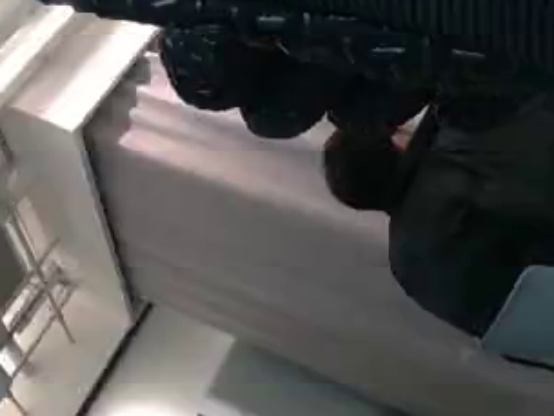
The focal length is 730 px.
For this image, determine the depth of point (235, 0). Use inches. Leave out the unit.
2.8
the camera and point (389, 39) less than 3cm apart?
no
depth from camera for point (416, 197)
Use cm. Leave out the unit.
120.3
